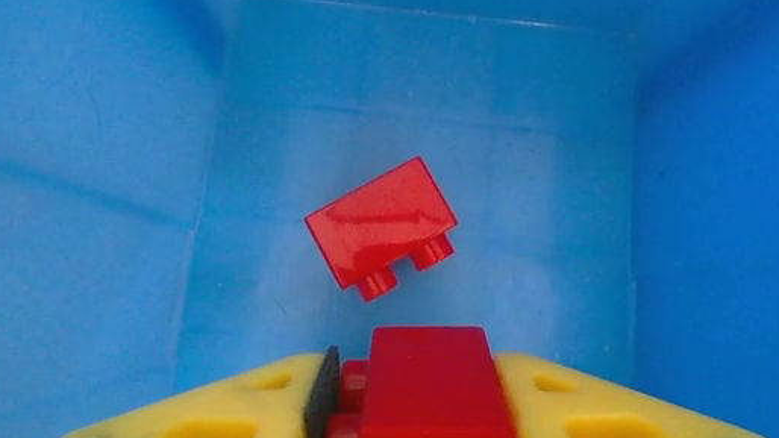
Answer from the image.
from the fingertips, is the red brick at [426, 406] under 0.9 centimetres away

No.

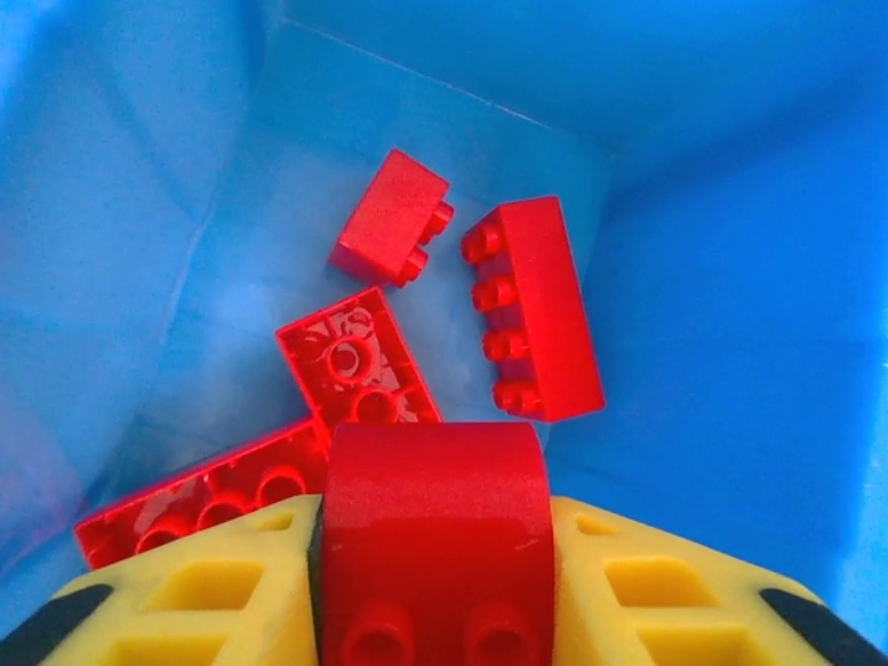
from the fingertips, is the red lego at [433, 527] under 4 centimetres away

Yes.

